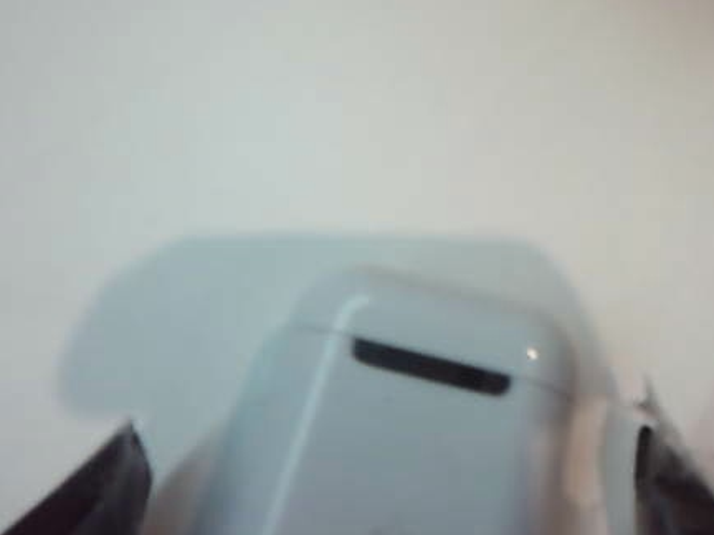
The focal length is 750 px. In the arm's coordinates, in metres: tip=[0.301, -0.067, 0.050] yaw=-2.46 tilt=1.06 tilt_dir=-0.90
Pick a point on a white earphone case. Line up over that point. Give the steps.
White earphone case: at (390, 436)
Going straight down, the gripper lands at: (390, 468)
Error right in the image ≈ 0.000 m
Error up in the image ≈ 0.004 m
Image right, in the arm's axes = (cos(yaw), sin(yaw)) = (cos(-2.46), sin(-2.46)) = (-0.777, -0.630)
Image up, in the arm's axes = (-sin(yaw), cos(yaw)) = (0.630, -0.777)
Move = error right × image right + error up × image up = 0.000 × (-0.777, -0.630) + 0.004 × (0.630, -0.777) = (0.003, -0.003) m
Target = tip + move = (0.301, -0.067) + (0.003, -0.003) = (0.304, -0.070) m
Distance to move = √(0.003² + (-0.003)²) = 0.004 m
Lined up before the move (within 0.02 m)? 0.004 < 0.02, so yes
